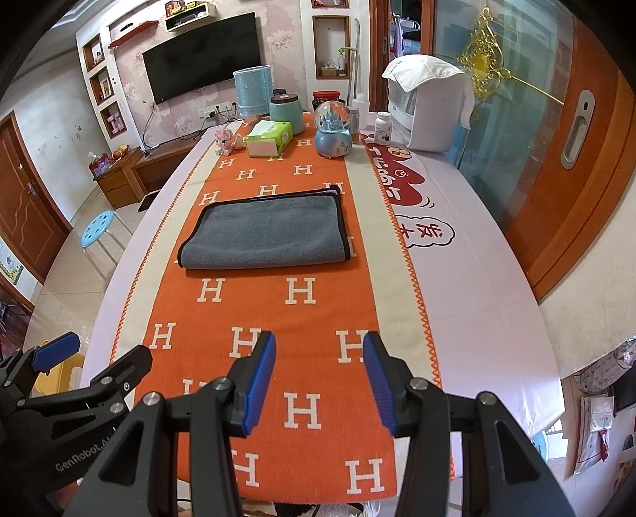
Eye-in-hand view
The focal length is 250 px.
How far away from the viewer does pixel (119, 331) sit?
=> 328 mm, roughly.
How far away from the viewer does pixel (345, 444) sit?
=> 236 mm, roughly.
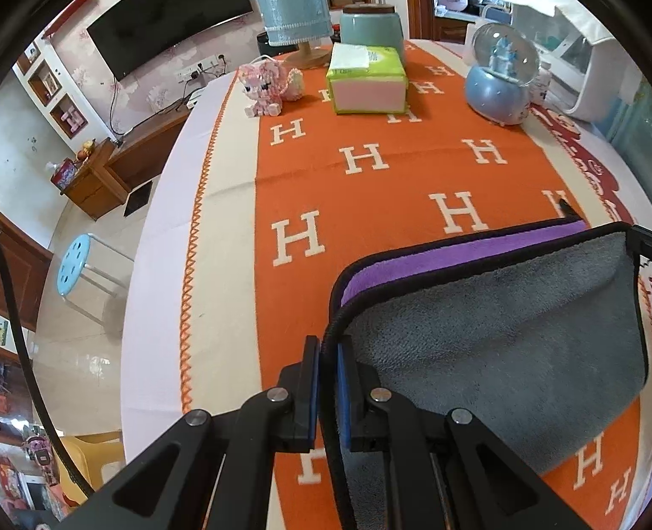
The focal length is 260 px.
How far away from the viewer does pixel (120, 222) sit?
=> 1514 mm, roughly.
How far away from the viewer does pixel (161, 171) sit?
=> 1645 mm, roughly.
